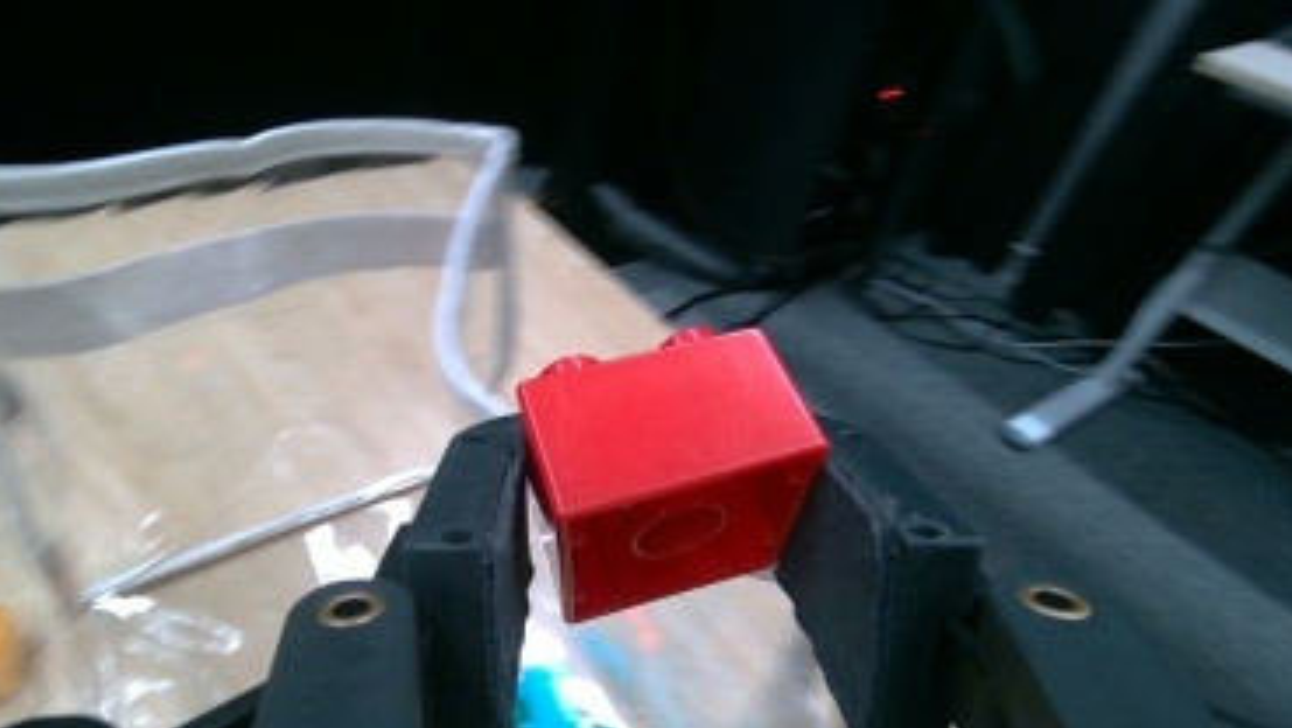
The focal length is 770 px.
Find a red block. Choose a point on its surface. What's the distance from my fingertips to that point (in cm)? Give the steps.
Where the fingertips would meet: at (655, 465), depth ≈ 11.2 cm
Red block: at (674, 435), depth ≈ 8.7 cm
Forward = object depth - fingertip depth = 8.7 - 11.2 = -2.5 cm
Right of the fingertips ≈ 0.0 cm
Down from the fingertips ≈ -0.5 cm
Distance = √(forward² + right² + down²) = √((-2.5)² + 0.0² + (-0.5)²) = 2.5 cm
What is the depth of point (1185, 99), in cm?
147.6
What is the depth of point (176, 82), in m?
0.982
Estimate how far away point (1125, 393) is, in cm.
170.3
